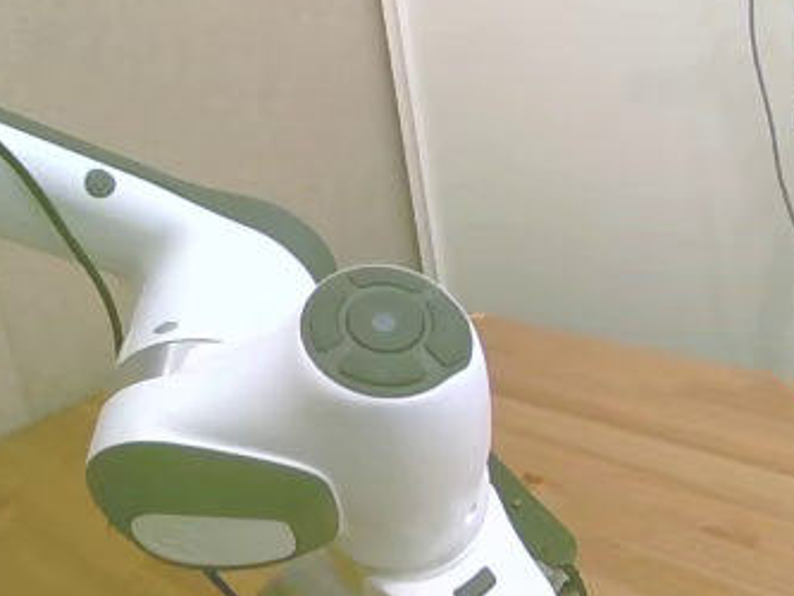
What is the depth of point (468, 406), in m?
0.390
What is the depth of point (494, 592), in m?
0.449
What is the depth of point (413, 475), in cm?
39.1
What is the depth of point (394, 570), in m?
0.443
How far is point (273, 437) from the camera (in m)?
0.383
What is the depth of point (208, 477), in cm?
37.9
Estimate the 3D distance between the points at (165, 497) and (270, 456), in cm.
4.4
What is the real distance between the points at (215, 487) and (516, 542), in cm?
16.4
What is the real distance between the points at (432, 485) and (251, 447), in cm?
7.8
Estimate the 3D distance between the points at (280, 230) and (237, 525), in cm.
14.8
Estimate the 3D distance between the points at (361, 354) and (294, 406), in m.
0.036
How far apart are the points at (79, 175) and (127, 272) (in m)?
0.066
